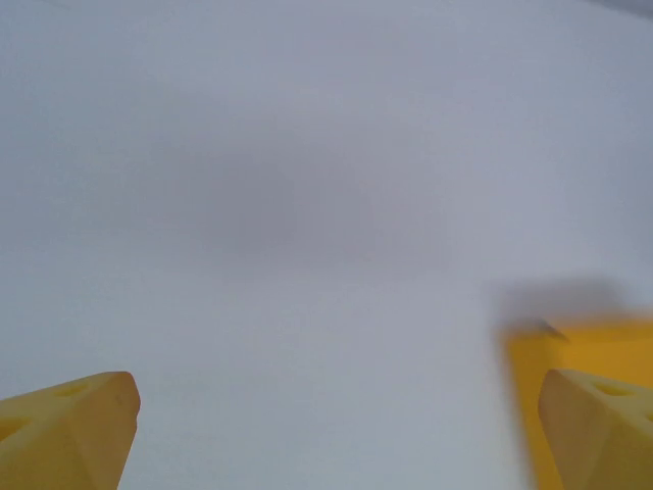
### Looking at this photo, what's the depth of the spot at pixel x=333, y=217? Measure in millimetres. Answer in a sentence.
The spot at pixel x=333, y=217 sits 266 mm from the camera.

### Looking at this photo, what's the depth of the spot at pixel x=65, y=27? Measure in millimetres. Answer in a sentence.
The spot at pixel x=65, y=27 sits 260 mm from the camera.

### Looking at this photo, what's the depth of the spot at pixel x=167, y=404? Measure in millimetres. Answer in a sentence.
The spot at pixel x=167, y=404 sits 207 mm from the camera.

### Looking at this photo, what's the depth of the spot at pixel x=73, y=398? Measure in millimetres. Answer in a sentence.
The spot at pixel x=73, y=398 sits 78 mm from the camera.

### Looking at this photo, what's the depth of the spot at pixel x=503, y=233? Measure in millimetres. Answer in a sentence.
The spot at pixel x=503, y=233 sits 298 mm from the camera.

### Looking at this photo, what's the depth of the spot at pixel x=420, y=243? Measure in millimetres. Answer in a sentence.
The spot at pixel x=420, y=243 sits 277 mm from the camera.

